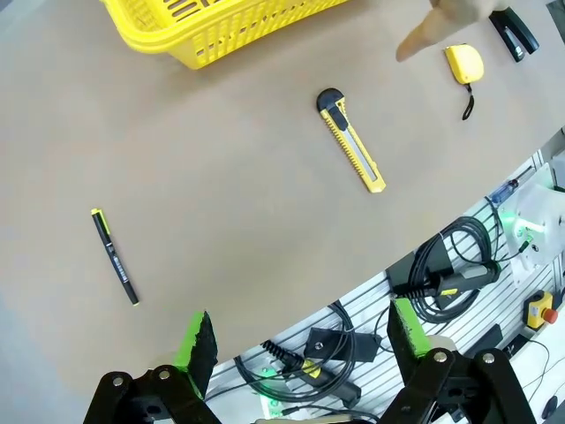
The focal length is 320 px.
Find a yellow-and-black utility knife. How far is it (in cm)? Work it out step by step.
Location: (351, 152)
Opposite edges: (324, 89), (373, 193)
Span in pixels = sqrt((373 - 324)^2 + (193 - 89)^2) = 115 px
Real span: about 14.4 cm
Depth = focal length * real span / span in pixels = 320 * 14.4 / 115 = 40.1 cm
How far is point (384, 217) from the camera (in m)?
0.411
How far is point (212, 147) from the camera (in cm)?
36.9
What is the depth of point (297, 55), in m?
0.367
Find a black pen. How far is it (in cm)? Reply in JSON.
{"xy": [115, 256], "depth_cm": 36.4}
